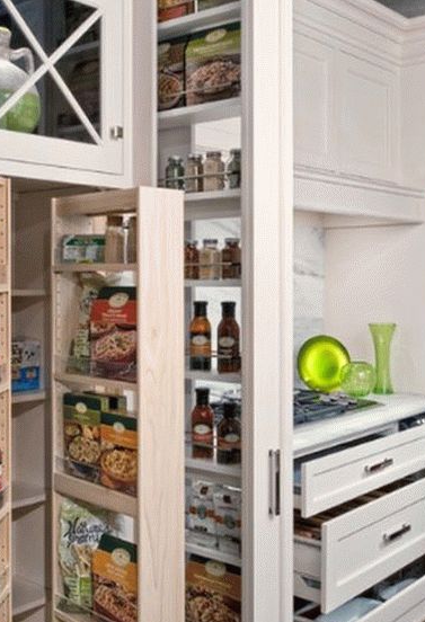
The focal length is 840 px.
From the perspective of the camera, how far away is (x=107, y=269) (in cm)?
194

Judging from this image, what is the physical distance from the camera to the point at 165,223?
1.88 metres

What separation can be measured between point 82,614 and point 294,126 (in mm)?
1729

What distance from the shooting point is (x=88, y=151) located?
83.2 inches

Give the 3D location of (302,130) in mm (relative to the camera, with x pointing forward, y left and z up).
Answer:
(2949, -310, 623)

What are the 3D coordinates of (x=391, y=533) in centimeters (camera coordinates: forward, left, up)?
(279, -60, -74)

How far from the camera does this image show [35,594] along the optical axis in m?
2.36

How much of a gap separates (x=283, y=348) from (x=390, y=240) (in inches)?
68.3

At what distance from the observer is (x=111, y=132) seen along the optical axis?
7.12 ft

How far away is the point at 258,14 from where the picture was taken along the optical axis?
2.06m

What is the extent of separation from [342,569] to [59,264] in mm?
1267

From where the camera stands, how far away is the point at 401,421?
326 cm

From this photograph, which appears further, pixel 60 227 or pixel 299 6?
pixel 299 6

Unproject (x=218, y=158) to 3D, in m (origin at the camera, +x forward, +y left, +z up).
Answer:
(2.18, -0.01, 0.39)

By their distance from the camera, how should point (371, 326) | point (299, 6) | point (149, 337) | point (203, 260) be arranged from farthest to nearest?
point (371, 326) → point (299, 6) → point (203, 260) → point (149, 337)

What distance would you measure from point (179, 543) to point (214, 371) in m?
0.52

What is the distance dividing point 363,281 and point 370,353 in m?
0.32

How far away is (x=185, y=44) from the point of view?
2244 mm

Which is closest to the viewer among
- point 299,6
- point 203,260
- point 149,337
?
point 149,337

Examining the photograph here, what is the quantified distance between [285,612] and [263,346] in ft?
2.31

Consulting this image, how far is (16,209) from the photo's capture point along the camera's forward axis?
247 cm
